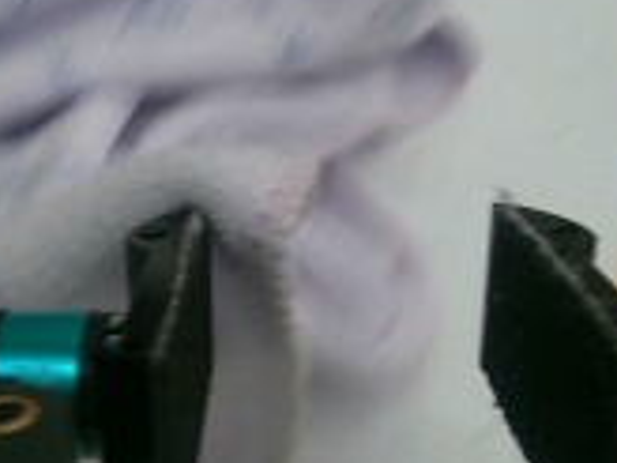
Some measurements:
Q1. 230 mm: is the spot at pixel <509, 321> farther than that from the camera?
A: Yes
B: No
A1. B

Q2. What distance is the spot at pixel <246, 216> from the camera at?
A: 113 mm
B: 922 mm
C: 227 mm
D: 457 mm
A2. A

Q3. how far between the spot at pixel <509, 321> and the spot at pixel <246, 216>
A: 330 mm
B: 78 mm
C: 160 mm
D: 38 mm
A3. D

